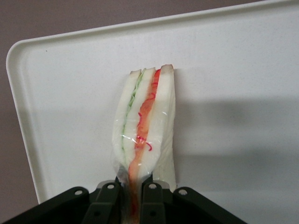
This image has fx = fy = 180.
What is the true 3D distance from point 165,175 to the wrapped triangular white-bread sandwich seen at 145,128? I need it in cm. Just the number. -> 4.7
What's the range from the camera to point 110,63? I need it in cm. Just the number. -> 21.1
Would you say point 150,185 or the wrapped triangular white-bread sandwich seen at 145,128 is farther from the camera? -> wrapped triangular white-bread sandwich seen at 145,128
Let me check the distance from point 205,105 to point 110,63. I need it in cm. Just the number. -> 11.7
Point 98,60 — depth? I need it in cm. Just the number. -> 21.3
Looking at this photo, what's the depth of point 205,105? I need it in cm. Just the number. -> 19.8
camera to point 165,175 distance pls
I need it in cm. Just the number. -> 15.9
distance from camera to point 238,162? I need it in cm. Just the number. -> 20.3
